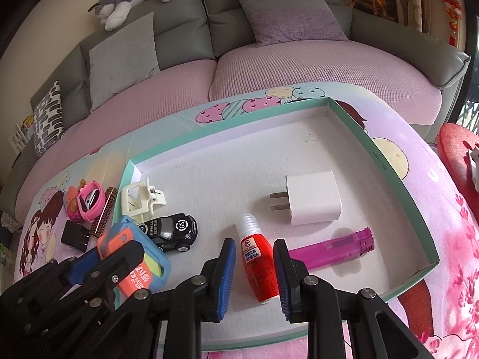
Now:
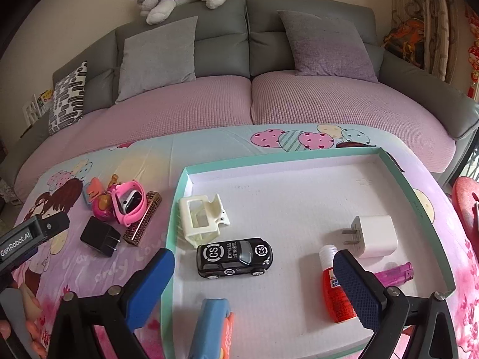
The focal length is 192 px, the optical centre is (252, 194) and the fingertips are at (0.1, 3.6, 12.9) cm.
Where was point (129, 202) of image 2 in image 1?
[91, 201]
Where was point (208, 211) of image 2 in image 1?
[142, 194]
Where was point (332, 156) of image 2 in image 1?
[272, 115]
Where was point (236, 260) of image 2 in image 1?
[156, 236]
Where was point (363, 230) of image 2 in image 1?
[289, 192]
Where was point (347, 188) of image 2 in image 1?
[288, 148]
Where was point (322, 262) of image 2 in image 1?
[239, 233]
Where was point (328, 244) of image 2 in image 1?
[247, 214]
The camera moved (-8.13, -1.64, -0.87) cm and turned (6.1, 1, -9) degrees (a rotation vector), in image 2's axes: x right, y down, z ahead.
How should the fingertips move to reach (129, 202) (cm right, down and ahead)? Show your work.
Match in image 1: (91, 201)
Lens distortion: too large to triangulate
Depth ≈ 21.5 cm
Right of the camera ≈ -16.2 cm
Down from the camera ≈ 1.1 cm
From the fingertips = (right, down, depth) - fingertips = (-16.2, 1.1, 21.5) - (0.1, 3.6, 12.9) = (-16.3, -2.5, 8.6) cm
Between the fingers? no
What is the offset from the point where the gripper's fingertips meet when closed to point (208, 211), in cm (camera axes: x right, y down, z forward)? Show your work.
Match in image 1: (142, 194)
Lens distortion: too large to triangulate
Depth ≈ 19.8 cm
Right of the camera = (x - centre x) × depth / focal length = (208 - 252) × 19.8 / 192 = -4.5 cm
Down from the camera = (y - centre y) × depth / focal length = (211 - 194) × 19.8 / 192 = 1.8 cm
From the fingertips = (right, down, depth) - fingertips = (-4.5, 1.8, 19.8) - (0.1, 3.6, 12.9) = (-4.6, -1.8, 6.9) cm
Between the fingers? no
